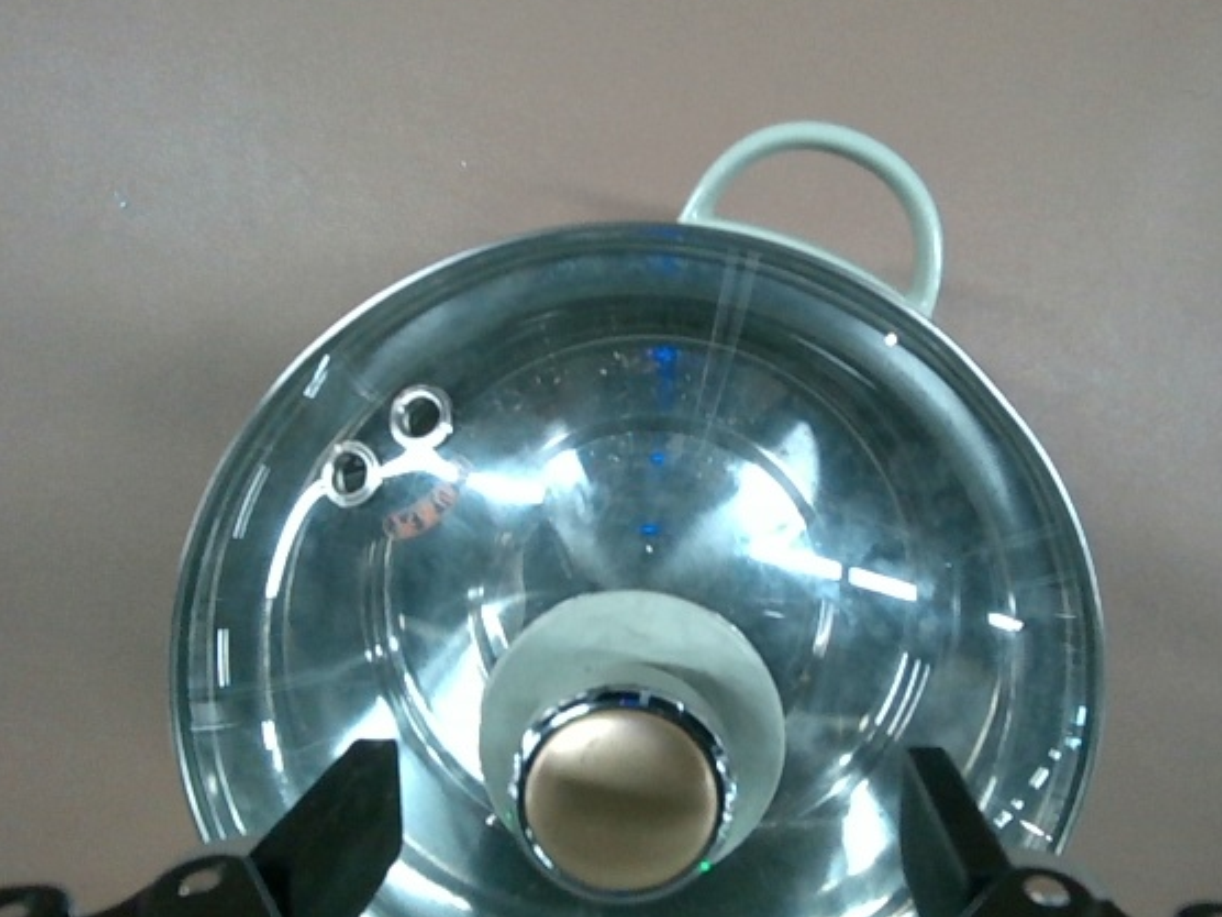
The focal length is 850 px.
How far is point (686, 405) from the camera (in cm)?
28.2
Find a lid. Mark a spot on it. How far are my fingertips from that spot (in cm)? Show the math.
Where the fingertips would meet: pixel (652, 791), depth ≈ 16.4 cm
Lid: pixel (691, 432), depth ≈ 29.0 cm
Forward = object depth - fingertip depth = 29.0 - 16.4 = 12.6 cm
Right of the fingertips ≈ 0.5 cm
Down from the fingertips ≈ -7.5 cm
Distance = sqrt(forward^2 + right^2 + down^2) = sqrt(12.6^2 + 0.5^2 + (-7.5)^2) = 14.7 cm
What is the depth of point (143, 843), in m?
0.359
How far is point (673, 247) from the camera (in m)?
0.211
